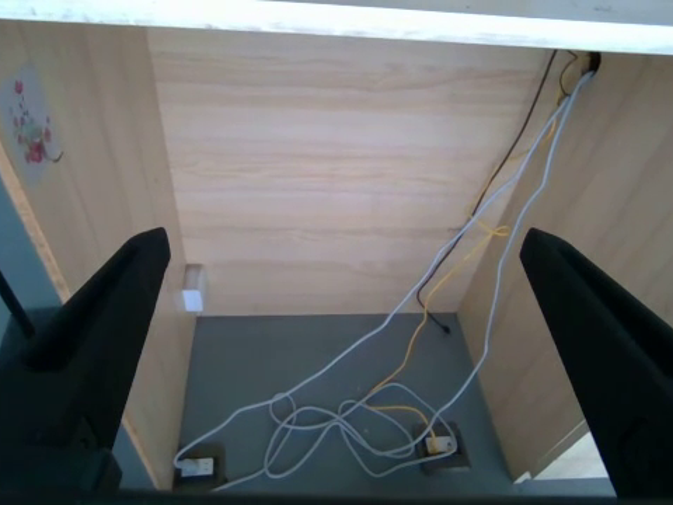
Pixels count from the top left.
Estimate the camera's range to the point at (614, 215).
77.1 centimeters
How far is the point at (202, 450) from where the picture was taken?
99.8 centimeters
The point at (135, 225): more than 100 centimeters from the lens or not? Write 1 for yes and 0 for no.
0
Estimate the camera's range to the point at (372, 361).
117.2 centimeters
